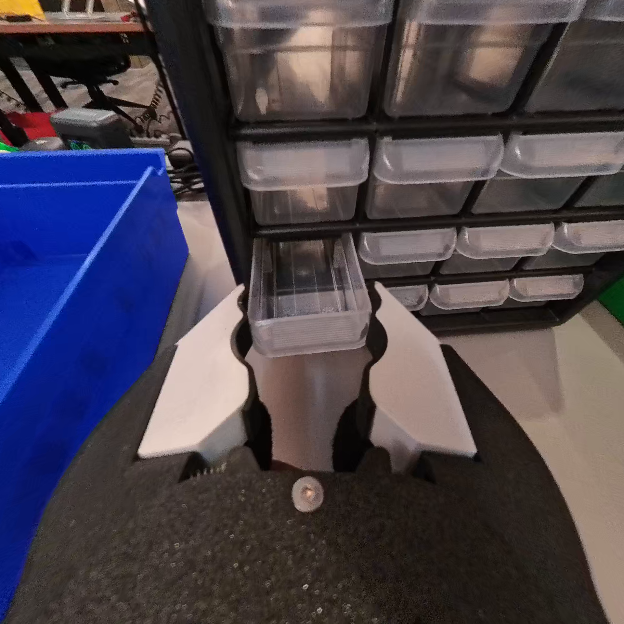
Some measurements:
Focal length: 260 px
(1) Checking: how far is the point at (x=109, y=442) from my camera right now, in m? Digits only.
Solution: 0.062
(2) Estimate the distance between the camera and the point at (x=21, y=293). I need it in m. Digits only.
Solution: 0.258
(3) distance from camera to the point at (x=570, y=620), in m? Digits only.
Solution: 0.039
